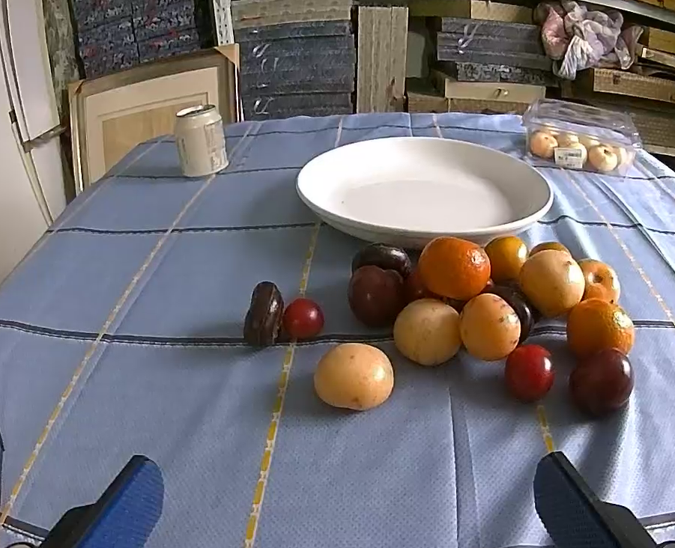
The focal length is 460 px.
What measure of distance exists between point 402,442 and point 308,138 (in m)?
0.544

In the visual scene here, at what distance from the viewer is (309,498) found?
20.9 cm

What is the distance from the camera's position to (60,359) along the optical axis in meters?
0.303

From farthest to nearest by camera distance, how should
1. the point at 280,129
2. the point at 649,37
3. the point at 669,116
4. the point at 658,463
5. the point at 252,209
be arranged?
the point at 669,116 > the point at 649,37 > the point at 280,129 > the point at 252,209 > the point at 658,463

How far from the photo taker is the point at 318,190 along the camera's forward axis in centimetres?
46.2

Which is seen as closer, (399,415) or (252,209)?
(399,415)

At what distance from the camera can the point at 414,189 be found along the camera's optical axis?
491 mm

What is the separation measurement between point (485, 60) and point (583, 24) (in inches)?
14.43

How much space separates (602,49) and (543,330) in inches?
53.47

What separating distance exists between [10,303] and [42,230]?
129.3cm

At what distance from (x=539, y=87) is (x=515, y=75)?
95 mm

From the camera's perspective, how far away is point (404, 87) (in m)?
1.451

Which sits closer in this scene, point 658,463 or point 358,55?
point 658,463

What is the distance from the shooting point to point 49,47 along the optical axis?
4.177ft

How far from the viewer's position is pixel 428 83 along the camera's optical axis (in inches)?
59.78

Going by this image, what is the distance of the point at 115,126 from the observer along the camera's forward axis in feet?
4.609

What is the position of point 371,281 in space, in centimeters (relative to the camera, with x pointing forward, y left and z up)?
(30.4, -2.2, -0.5)

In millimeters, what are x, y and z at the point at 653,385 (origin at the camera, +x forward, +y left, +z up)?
(249, -212, -68)

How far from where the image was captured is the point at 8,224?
4.032ft

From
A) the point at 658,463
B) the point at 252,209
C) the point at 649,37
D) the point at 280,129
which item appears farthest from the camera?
the point at 649,37

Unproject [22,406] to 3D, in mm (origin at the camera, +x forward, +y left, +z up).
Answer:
(262, 225, -87)

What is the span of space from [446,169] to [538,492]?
47.2 centimetres

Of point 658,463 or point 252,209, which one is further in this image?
point 252,209
